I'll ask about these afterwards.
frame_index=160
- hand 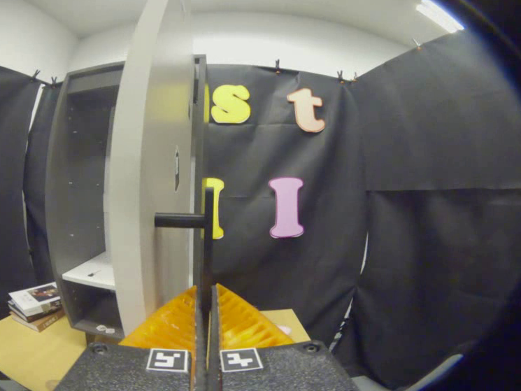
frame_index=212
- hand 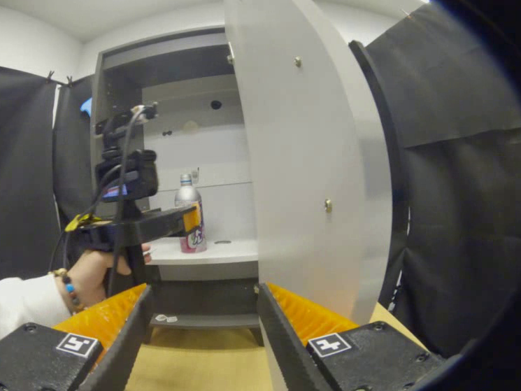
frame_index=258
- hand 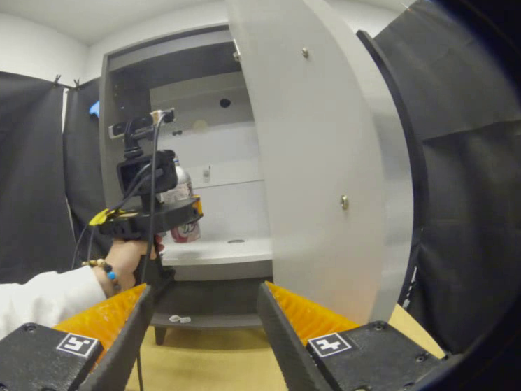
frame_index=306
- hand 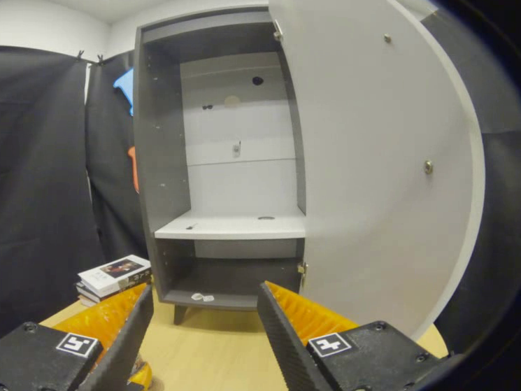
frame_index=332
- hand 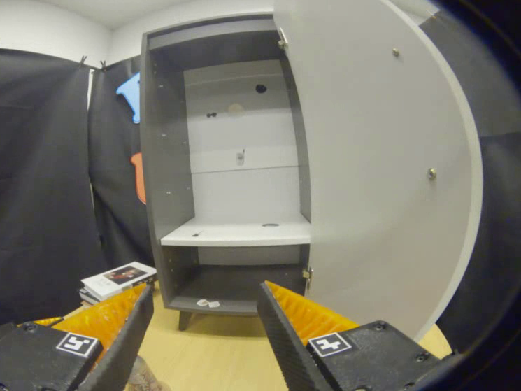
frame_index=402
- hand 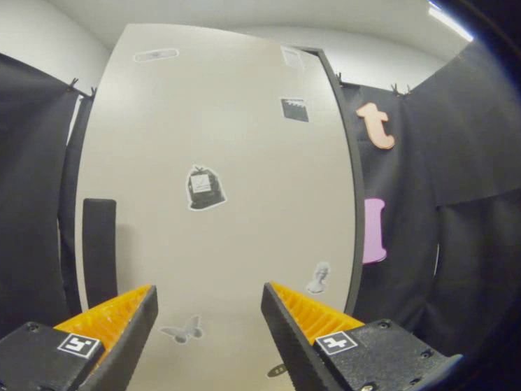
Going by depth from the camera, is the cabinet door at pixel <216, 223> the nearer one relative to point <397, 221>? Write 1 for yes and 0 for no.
1

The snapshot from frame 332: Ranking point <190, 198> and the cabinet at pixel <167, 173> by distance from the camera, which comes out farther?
point <190, 198>

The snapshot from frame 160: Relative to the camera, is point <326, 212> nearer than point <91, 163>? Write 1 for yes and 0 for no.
0

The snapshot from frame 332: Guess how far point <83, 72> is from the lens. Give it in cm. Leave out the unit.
73.5

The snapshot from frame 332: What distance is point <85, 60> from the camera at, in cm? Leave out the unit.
73.9

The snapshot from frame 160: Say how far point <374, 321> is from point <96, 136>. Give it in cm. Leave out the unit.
151.0

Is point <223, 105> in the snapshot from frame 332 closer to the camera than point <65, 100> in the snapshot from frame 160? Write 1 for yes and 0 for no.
0

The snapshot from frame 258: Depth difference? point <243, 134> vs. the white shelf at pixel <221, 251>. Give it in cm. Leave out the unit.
20.3

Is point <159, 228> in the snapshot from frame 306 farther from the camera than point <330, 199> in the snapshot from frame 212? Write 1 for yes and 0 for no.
1

